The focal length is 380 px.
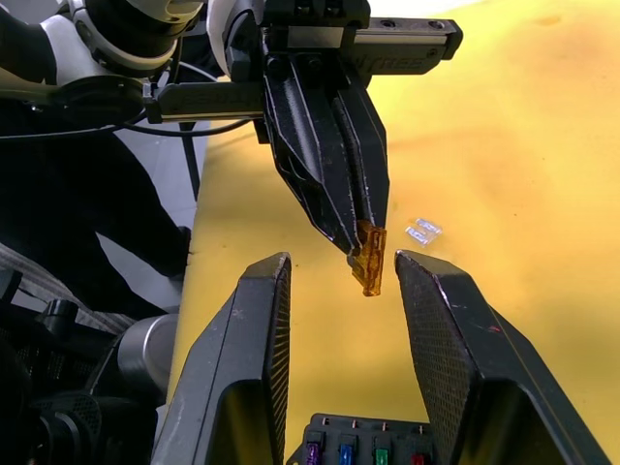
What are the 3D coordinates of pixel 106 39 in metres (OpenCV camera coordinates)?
(-0.122, -0.117, 0.224)

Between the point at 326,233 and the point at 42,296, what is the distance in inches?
31.58

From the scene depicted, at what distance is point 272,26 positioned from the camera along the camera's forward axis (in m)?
0.12

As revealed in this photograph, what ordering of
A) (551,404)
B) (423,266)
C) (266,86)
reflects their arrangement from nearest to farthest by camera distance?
(551,404), (423,266), (266,86)

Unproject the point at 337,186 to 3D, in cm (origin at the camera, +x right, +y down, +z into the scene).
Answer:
(0.8, -1.2, 9.9)

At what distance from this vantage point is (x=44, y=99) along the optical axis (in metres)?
0.25

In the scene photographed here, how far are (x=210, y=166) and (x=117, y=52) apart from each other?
0.13 meters

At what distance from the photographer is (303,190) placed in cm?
11.1

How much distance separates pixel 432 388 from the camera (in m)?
0.07

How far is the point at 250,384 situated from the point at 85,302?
86.7cm

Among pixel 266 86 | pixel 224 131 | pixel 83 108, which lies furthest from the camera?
pixel 224 131

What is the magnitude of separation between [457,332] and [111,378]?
16.31 inches

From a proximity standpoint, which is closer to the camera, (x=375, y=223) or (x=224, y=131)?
(x=375, y=223)

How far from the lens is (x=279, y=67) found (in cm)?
12.2

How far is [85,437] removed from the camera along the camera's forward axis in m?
0.30

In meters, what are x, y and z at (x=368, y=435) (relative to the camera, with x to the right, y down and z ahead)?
(0.029, 0.096, 0.177)

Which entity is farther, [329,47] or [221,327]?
[329,47]

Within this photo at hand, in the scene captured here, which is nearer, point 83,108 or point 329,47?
point 329,47

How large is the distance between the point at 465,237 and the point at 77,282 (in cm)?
76.3

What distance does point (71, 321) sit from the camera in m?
0.60

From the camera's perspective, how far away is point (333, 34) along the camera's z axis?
0.12m

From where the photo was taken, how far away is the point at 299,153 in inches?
4.14

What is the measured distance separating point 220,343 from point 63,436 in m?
0.31
